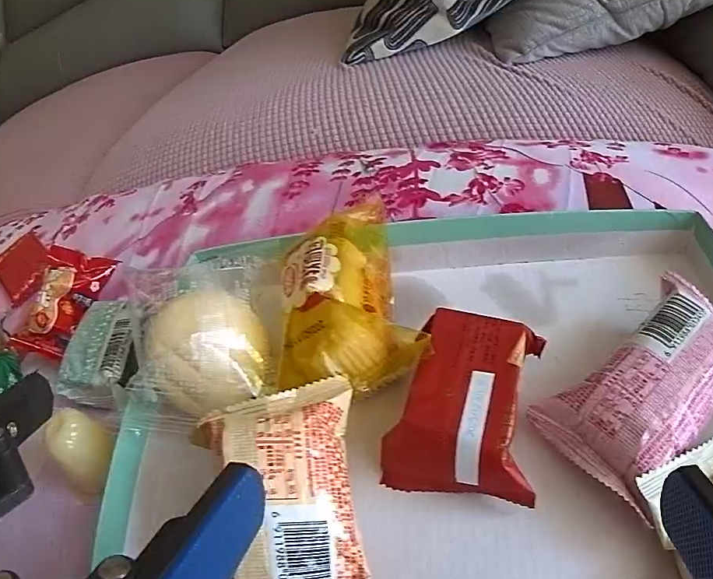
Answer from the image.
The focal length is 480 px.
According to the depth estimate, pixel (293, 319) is 7.4 inches from the camera.
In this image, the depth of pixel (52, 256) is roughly 11.6 inches.
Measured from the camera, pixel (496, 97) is 15.4 inches away.
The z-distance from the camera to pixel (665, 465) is 5.3 inches.
